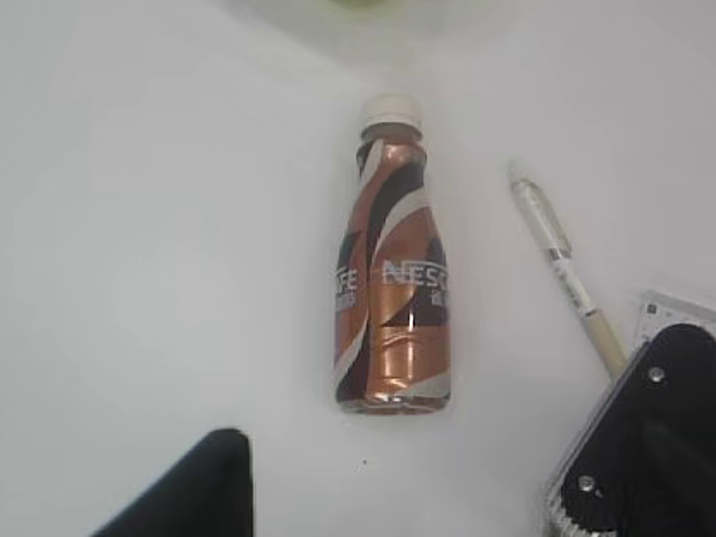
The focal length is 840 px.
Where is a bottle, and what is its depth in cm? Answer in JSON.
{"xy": [393, 365], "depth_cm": 39.3}
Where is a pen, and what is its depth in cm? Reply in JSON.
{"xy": [549, 236], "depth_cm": 46.9}
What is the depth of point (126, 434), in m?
0.43
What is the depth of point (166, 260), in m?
0.45
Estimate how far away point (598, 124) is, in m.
0.50
